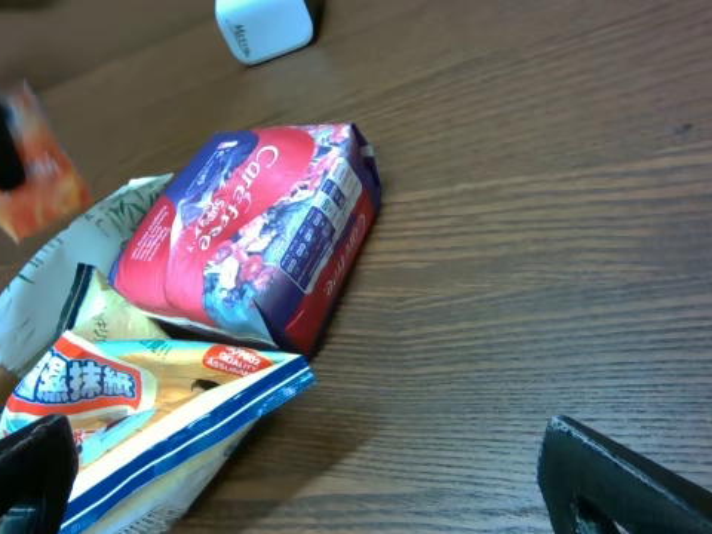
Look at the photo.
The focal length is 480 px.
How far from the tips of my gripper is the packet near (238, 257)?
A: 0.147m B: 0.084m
A
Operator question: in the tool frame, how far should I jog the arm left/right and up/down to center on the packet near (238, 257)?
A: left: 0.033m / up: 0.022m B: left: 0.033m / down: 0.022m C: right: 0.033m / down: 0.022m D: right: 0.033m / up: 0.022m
B
